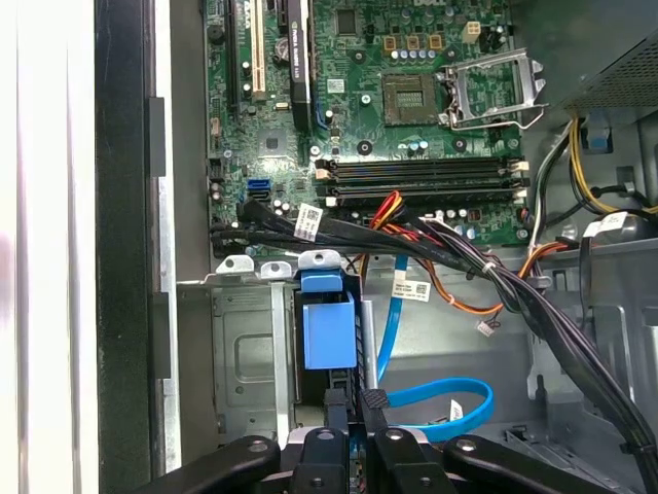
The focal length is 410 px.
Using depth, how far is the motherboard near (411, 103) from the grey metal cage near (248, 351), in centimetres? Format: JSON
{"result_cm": 23.1}
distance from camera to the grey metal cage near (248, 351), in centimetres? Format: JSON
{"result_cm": 31.2}
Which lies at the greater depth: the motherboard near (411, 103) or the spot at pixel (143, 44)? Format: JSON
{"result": "motherboard near (411, 103)"}
